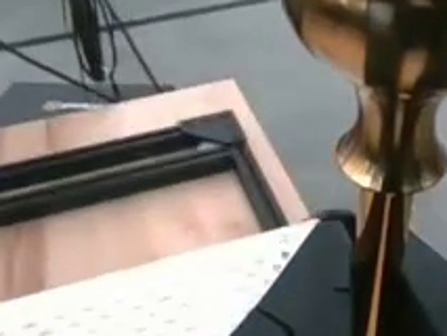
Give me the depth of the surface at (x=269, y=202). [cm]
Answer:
roughly 62.3 cm
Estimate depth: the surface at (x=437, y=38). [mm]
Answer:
roughly 72 mm
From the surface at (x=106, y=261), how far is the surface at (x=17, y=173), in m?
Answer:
roughly 0.153 m
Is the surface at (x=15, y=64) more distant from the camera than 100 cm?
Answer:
yes
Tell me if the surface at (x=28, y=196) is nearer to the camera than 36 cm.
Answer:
no
